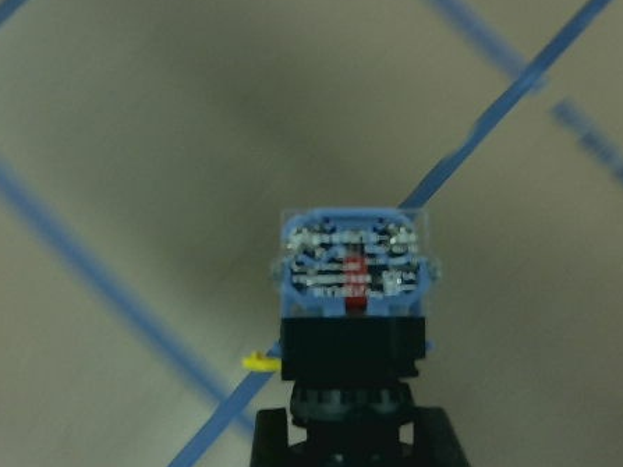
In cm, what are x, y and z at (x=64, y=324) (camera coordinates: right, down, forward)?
(-13.5, 5.0, 35.3)

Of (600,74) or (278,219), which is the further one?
(600,74)

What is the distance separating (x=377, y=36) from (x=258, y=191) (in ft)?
0.383

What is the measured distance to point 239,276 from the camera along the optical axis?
363 millimetres

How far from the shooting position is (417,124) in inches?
14.94

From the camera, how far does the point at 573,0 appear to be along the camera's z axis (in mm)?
394

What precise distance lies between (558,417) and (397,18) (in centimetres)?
24.9

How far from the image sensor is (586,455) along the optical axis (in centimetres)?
37.0

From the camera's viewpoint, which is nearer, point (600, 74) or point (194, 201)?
point (194, 201)

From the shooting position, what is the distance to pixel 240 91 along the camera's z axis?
37.3cm

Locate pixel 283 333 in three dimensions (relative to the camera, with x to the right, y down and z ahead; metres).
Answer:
(-0.007, 0.024, 0.153)

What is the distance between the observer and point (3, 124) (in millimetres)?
360

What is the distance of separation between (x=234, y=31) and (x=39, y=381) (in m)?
0.225

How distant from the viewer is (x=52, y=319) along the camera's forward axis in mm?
353

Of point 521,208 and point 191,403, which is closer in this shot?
point 191,403

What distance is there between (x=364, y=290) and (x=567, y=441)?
0.900 ft

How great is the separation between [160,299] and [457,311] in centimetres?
16.8

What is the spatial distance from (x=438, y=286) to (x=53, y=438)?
22.7 centimetres

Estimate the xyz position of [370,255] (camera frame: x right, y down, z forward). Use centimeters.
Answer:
(1.4, 0.5, 15.7)

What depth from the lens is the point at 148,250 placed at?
360 mm

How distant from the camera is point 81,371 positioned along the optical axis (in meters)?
0.352
